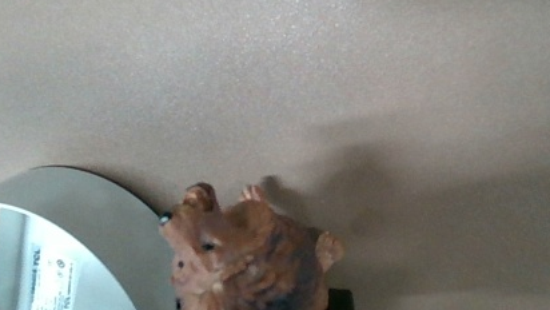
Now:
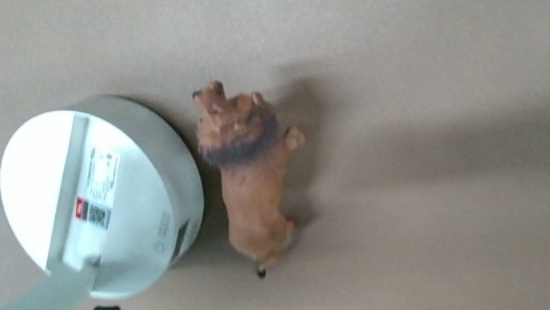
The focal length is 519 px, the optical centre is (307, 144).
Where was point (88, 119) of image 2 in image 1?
[24, 214]
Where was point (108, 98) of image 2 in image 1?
[60, 173]
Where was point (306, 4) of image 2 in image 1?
[365, 30]
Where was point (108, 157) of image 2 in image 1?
[60, 264]
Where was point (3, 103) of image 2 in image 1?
out of view
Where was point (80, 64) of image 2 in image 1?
[21, 120]
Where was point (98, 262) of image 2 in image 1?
out of view
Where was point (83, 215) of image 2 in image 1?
out of view
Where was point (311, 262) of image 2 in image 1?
out of view
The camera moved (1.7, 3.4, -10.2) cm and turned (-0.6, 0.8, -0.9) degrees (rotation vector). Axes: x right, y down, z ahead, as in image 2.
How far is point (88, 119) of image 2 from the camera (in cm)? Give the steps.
Match in image 1: (24, 214)
Lens distortion: small
Corrected for the turn = (24, 214) rotated by (0.6, -0.8, 0.9) degrees = (14, 204)
Disparity in y = 204 − 119 = 85 px
Pixels from centre = 204 − 144 = 60 px
Depth = (focal length × move down − pixels from centre × move ahead) / disparity = (519 × 3.4 − 60 × (-10.2)) / 85 = (1764.6 − (-612)) / 85 = 2376.6 / 85 = 28.0 cm
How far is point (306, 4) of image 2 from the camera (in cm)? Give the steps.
Match in image 1: (365, 30)
Lens distortion: small
Corrected for the turn = (365, 30) rotated by (0.6, -0.8, 0.9) degrees = (360, 25)
Disparity in x = 360 − 306 = 54 px
Pixels from centre = 360 − 307 = 53 px
Depth = (focal length × move right − pixels from centre × move ahead) / disparity = (519 × 1.7 − 53 × (-10.2)) / 54 = (882.3 − (-540.6)) / 54 = 1422.9 / 54 = 26.4 cm
